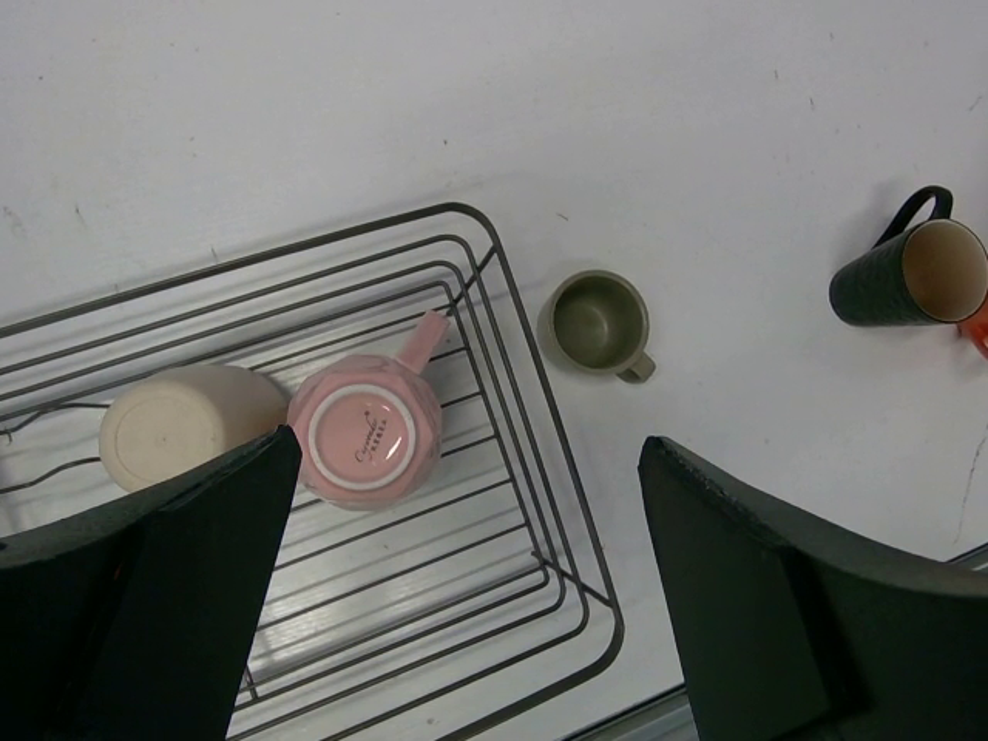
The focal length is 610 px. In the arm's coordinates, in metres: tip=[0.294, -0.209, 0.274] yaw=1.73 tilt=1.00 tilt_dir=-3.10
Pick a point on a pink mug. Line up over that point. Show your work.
Pink mug: pixel (365, 417)
Spot straight below the gripper: (430, 443)
Offset right in the image ~ -0.030 m
Offset up in the image ~ 0.011 m
Image right, in the arm's axes = (cos(yaw), sin(yaw)) = (cos(1.73), sin(1.73)) = (-0.159, 0.987)
Image up, in the arm's axes = (-sin(yaw), cos(yaw)) = (-0.987, -0.159)
Move = offset right * image right + offset up * image up = -0.030 * (-0.159, 0.987) + 0.011 * (-0.987, -0.159) = (-0.006, -0.031) m
Goal = tip + move = (0.294, -0.209) + (-0.006, -0.031) = (0.288, -0.240) m
Distance to move = sqrt((-0.006)**2 + (-0.031)**2) = 0.032 m
Lined up before moving (within 0.02 m)? 0.032 >= 0.02, so no
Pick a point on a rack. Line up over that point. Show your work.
Rack: pixel (434, 616)
Spot straight below the gripper: (430, 443)
Offset right in the image ~ 0.015 m
Offset up in the image ~ -0.116 m
Image right, in the arm's axes = (cos(yaw), sin(yaw)) = (cos(1.73), sin(1.73)) = (-0.159, 0.987)
Image up, in the arm's axes = (-sin(yaw), cos(yaw)) = (-0.987, -0.159)
Move = offset right * image right + offset up * image up = 0.015 * (-0.159, 0.987) + (-0.116) * (-0.987, -0.159) = (0.112, 0.033) m
Goal = tip + move = (0.294, -0.209) + (0.112, 0.033) = (0.406, -0.176) m
Distance to move = sqrt(0.112**2 + 0.033**2) = 0.117 m
Lined up before moving (within 0.02 m)? 0.117 >= 0.02, so no
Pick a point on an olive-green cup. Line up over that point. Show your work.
Olive-green cup: pixel (595, 317)
Spot straight below the gripper: (430, 443)
Offset right in the image ~ 0.120 m
Offset up in the image ~ 0.088 m
Image right, in the arm's axes = (cos(yaw), sin(yaw)) = (cos(1.73), sin(1.73)) = (-0.159, 0.987)
Image up, in the arm's axes = (-sin(yaw), cos(yaw)) = (-0.987, -0.159)
Move = offset right * image right + offset up * image up = 0.120 * (-0.159, 0.987) + 0.088 * (-0.987, -0.159) = (-0.106, 0.104) m
Goal = tip + move = (0.294, -0.209) + (-0.106, 0.104) = (0.188, -0.105) m
Distance to move = sqrt((-0.106)**2 + 0.104**2) = 0.148 m
Lined up before moving (within 0.02 m)? 0.148 >= 0.02, so no
